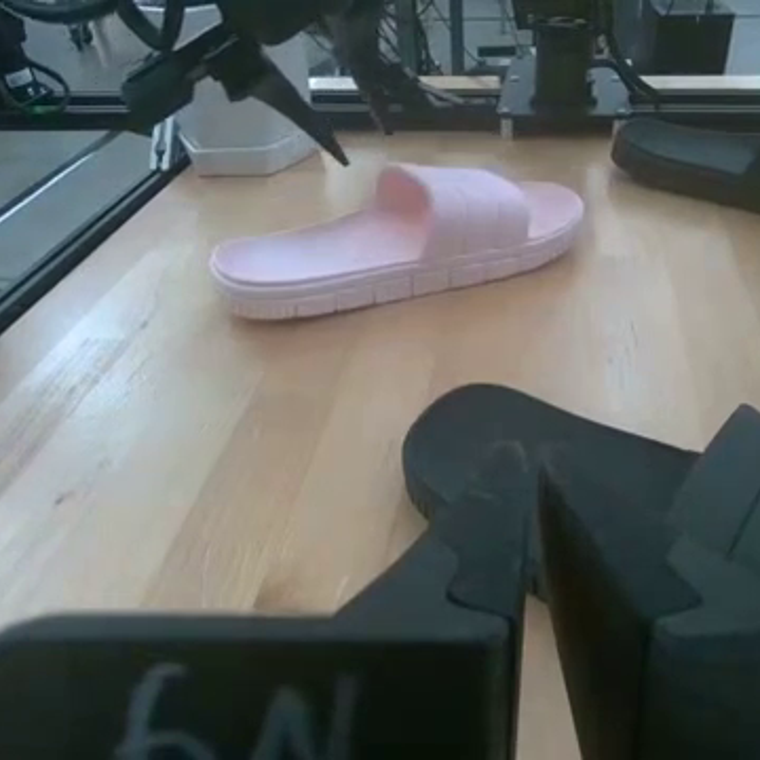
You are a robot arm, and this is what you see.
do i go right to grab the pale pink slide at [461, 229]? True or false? false
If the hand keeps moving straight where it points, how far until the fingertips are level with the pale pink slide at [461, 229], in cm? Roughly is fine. Approx. 32 centimetres.
